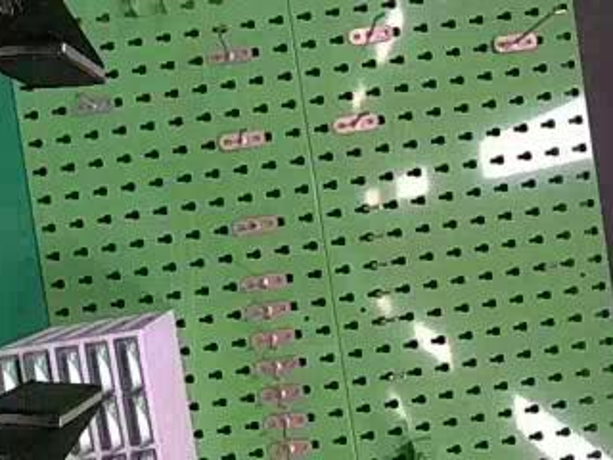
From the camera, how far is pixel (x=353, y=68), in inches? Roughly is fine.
28 inches
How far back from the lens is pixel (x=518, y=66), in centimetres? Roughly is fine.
73 centimetres
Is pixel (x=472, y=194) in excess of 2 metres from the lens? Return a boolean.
false
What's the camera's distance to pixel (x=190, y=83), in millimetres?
718 millimetres
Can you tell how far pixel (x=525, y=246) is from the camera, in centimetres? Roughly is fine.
73 centimetres
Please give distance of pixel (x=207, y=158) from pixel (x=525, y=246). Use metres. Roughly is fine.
0.58 metres
